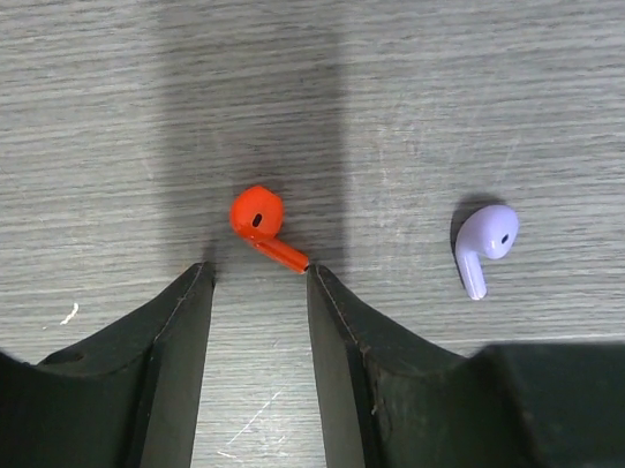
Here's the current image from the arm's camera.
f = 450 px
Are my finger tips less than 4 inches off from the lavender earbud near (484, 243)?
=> yes
